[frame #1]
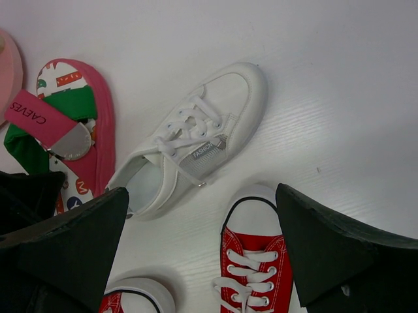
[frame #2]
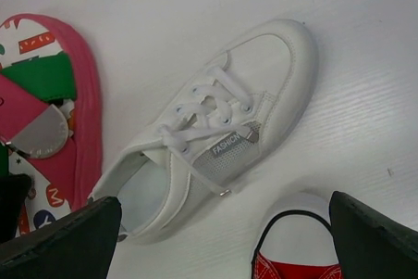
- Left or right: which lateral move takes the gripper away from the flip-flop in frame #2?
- right
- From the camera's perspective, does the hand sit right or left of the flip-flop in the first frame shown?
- right
